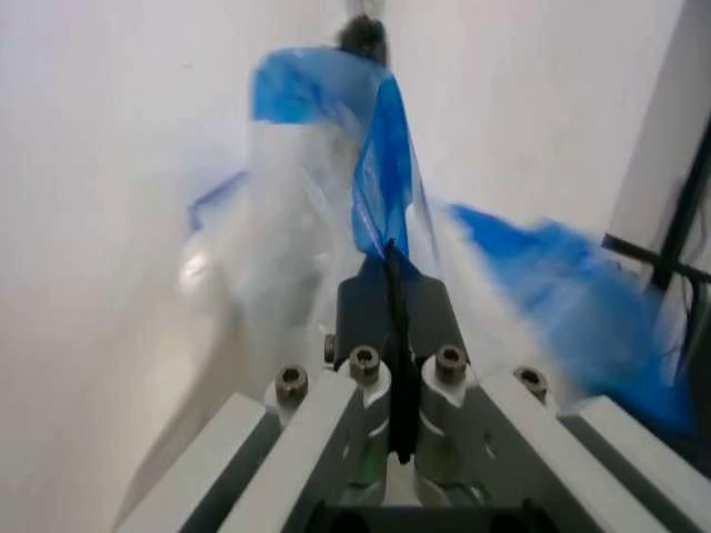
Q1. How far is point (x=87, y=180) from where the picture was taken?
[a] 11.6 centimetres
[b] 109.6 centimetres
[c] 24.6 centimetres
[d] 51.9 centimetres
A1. c

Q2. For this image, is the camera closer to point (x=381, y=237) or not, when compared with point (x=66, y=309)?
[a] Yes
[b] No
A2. a

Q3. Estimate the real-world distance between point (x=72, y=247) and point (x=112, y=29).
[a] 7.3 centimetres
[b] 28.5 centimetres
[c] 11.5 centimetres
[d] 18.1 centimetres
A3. c

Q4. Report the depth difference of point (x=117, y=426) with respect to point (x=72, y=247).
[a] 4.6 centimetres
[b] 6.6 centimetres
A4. a

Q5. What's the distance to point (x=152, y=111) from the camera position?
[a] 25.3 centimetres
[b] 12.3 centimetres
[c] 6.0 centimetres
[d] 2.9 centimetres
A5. a

